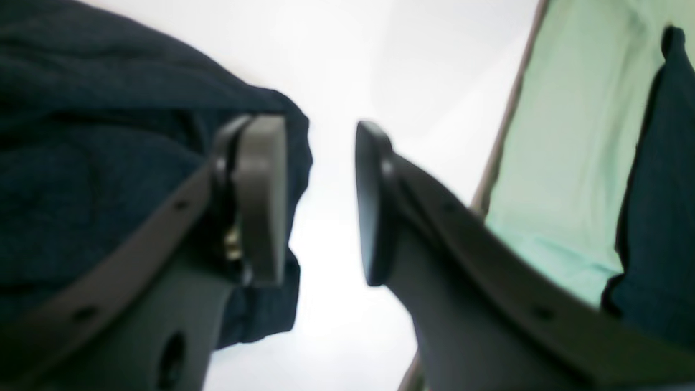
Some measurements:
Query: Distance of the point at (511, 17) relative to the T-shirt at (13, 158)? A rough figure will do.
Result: 328 millimeters.
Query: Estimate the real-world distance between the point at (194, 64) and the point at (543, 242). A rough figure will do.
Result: 350 millimeters.
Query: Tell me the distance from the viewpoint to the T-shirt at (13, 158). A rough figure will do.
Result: 128 millimeters.
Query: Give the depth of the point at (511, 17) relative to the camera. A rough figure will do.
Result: 309 millimeters.
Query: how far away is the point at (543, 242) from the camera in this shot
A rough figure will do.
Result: 388 millimeters.
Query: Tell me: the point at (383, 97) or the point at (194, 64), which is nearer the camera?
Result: The point at (194, 64).
